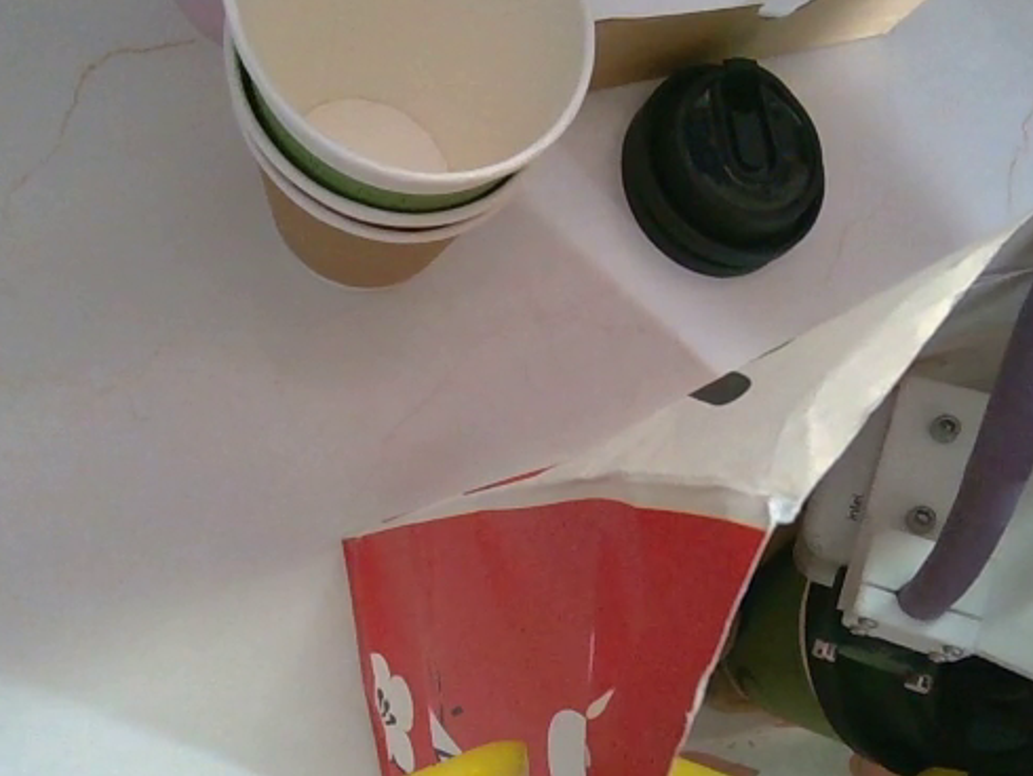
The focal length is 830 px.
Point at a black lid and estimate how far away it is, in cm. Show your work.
Location: (722, 154)
Opposite edges: (676, 75), (769, 260)
Apparent size = √((769 − 676)² + (260 − 75)²) = 207 px
Real size ≈ 8.5 cm
Depth = focal length × real size / apparent size = 830 × 8.5 / 207 = 34.1 cm
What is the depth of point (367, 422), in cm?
31.2
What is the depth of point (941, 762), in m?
0.214
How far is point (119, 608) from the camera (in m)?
0.280
